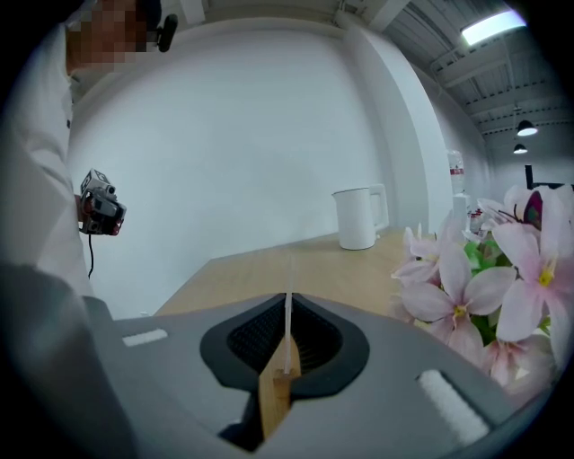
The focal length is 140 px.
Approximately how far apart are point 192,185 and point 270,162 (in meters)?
0.43

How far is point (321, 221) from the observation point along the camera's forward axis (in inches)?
29.31

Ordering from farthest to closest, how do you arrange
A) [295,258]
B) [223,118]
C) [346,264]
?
[223,118] > [295,258] > [346,264]

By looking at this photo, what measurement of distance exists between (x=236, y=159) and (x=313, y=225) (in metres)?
0.54

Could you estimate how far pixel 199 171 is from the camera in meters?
0.61

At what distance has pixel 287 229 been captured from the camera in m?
0.72

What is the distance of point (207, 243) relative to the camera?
26.44 inches

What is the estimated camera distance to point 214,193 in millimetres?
641

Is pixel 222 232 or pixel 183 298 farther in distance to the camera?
pixel 222 232

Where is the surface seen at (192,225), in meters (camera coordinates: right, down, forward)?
(-0.506, -0.023, 0.645)

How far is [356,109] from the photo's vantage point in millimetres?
675

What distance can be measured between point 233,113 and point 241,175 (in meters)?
0.38

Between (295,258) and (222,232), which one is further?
(222,232)

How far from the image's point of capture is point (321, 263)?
0.42 m

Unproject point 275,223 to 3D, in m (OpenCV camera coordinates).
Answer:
(-0.061, -0.033, 0.709)

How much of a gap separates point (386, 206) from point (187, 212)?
0.92m

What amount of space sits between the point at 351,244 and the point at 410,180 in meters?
0.70

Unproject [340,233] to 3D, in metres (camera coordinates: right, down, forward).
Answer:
(0.208, 0.014, 0.504)

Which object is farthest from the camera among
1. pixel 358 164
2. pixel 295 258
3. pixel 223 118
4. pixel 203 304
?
pixel 358 164

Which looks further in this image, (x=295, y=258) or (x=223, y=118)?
(x=223, y=118)

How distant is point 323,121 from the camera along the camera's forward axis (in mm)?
664

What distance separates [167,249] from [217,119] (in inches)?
31.10

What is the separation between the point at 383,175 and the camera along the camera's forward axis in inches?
30.16
